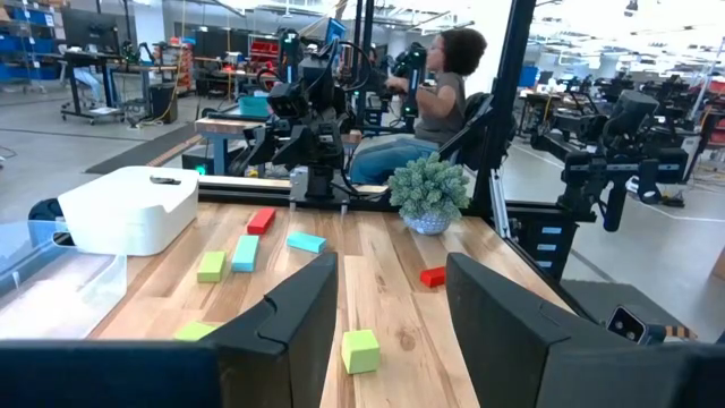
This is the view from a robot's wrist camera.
depth check: the red block at pixel x=261, y=222 vs the yellow-green block at pixel x=360, y=347, which is farther
Answer in a sentence. Seen from the camera, of the red block at pixel x=261, y=222 and the yellow-green block at pixel x=360, y=347 the further one is the red block.
Give your best guess for how wide the yellow-green block at pixel x=360, y=347 is. Use millimetres. Answer in a sentence. The real width of the yellow-green block at pixel x=360, y=347 is roughly 37 millimeters.
